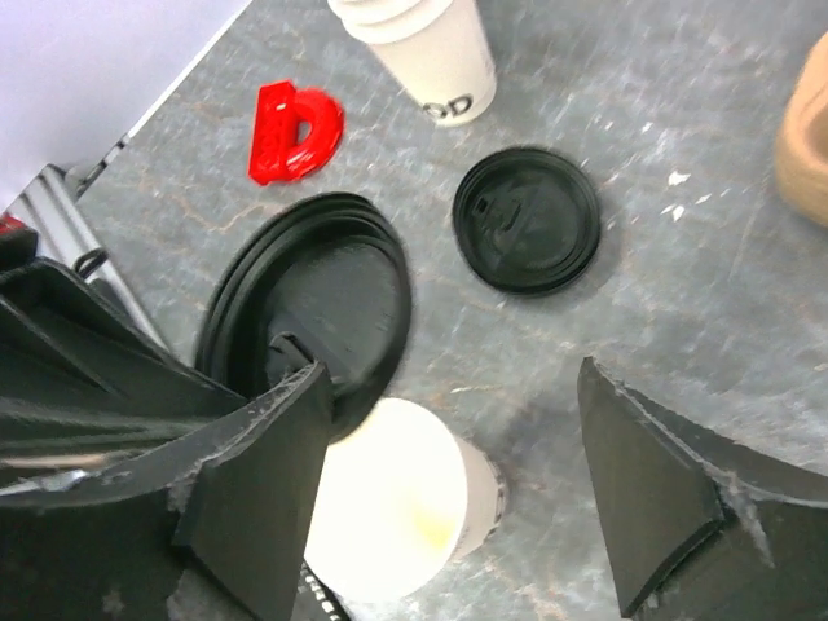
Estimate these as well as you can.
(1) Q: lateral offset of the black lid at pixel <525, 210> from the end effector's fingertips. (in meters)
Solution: 0.044 meters to the right.
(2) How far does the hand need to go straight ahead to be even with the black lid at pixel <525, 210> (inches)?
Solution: That'd be 7.8 inches.
